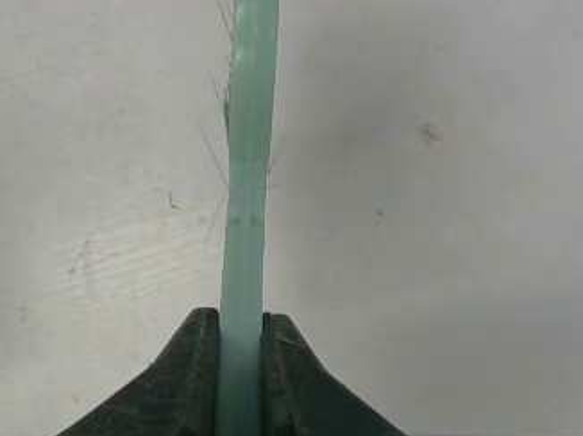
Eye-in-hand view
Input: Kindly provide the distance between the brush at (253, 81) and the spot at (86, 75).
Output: Best guess: 272 mm.
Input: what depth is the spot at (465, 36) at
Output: Its depth is about 396 mm.
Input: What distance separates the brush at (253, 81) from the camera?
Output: Depth: 142 mm.
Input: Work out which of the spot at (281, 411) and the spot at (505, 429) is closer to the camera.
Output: The spot at (281, 411), by the look of it.
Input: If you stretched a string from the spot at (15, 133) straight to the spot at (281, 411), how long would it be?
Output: They're about 337 mm apart.
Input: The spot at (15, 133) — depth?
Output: The depth is 382 mm.
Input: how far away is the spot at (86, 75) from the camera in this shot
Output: Maybe 387 mm.
